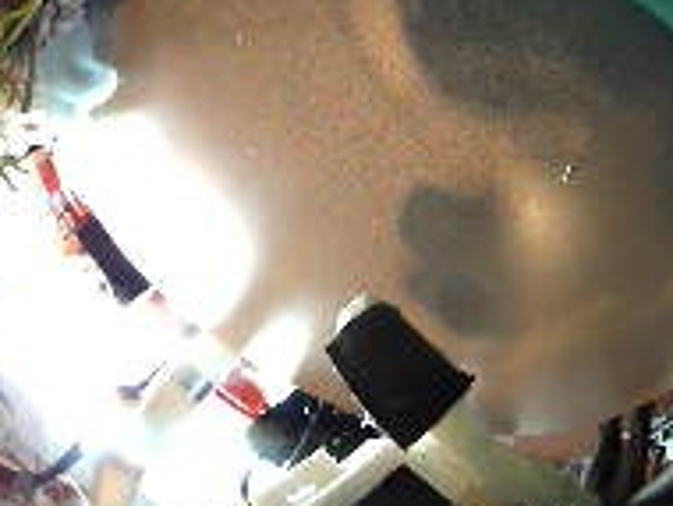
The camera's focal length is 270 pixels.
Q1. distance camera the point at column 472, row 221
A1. Roughly 83 millimeters

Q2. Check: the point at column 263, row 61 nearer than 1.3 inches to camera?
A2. No

